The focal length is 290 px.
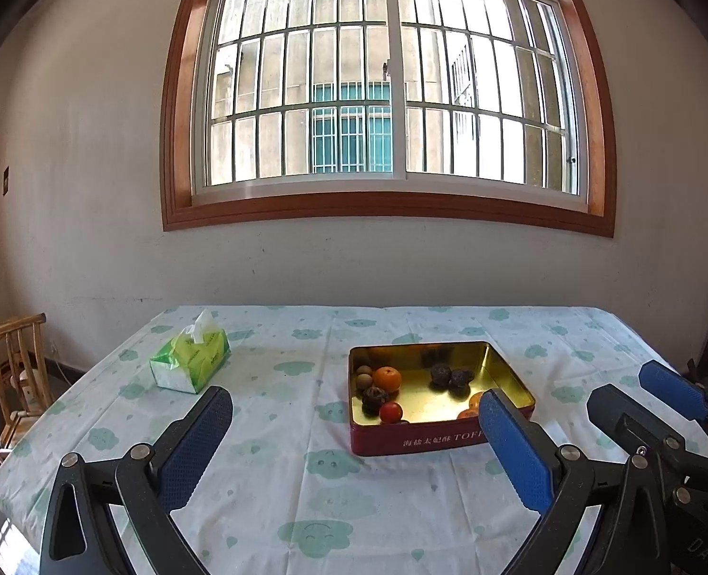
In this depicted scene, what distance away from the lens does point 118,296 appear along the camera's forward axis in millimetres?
932

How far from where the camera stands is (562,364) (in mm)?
448

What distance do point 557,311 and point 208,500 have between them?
89.4cm

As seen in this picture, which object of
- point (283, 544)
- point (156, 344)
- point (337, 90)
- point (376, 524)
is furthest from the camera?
point (337, 90)

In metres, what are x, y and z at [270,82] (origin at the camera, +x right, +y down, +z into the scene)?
(-0.314, -0.786, 0.883)

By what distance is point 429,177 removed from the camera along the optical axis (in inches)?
33.30

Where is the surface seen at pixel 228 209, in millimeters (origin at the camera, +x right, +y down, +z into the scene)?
(-376, -239, 803)

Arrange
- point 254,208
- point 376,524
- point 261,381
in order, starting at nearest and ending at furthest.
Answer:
point 376,524 < point 261,381 < point 254,208

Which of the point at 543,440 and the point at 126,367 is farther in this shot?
the point at 126,367

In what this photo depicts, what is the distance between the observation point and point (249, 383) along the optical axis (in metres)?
0.439

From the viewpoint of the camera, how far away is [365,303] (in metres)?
0.867

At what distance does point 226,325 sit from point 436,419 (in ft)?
1.670

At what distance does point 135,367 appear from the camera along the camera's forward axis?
45.3 centimetres

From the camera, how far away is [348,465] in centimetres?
28.9

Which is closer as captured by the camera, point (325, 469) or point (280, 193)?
point (325, 469)

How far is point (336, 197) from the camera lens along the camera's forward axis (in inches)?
30.65

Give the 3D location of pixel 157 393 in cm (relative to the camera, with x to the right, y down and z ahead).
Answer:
(-33.3, 17.4, 38.8)

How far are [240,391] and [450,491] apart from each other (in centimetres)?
33.8

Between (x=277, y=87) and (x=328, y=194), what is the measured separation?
21.95 inches

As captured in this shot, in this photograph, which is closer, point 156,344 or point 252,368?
point 252,368

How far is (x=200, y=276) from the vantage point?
880mm

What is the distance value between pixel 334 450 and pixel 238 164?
1.036 metres

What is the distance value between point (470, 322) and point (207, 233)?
2.634 feet
